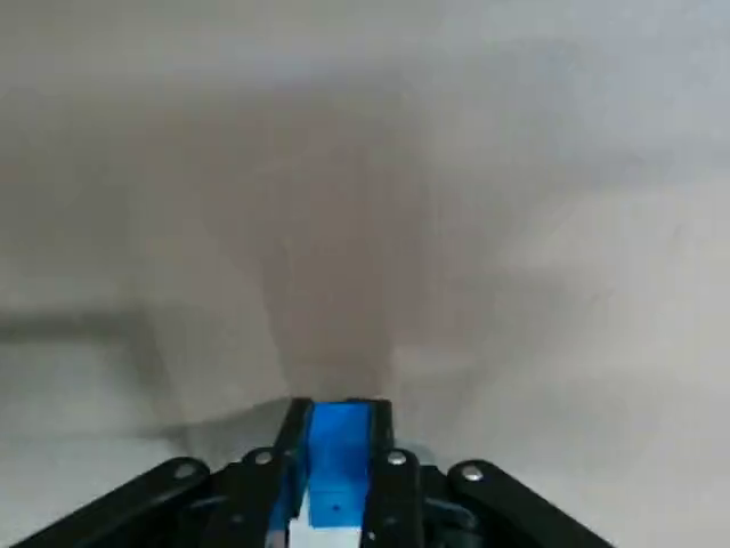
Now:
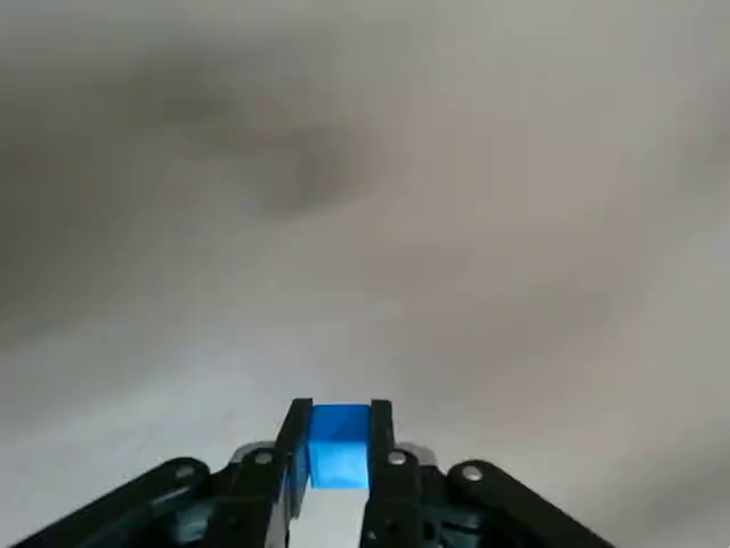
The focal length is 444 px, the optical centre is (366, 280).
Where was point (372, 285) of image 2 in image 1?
out of view
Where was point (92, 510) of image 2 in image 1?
on the gripper
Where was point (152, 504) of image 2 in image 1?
on the gripper
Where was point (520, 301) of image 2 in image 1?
out of view
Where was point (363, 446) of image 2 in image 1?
moved
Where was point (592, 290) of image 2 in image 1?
out of view
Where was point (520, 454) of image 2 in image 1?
out of view
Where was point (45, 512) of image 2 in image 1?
out of view
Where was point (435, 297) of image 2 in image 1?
out of view
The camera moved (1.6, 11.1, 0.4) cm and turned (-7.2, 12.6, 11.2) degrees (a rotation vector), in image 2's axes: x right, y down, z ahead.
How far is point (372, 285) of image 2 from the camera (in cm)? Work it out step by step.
In image 1: out of view, so can't triangulate
Depth ≈ 23.7 cm
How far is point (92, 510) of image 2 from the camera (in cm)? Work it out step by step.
In image 1: it moves with the camera, so can't triangulate
Depth ≈ 8.9 cm
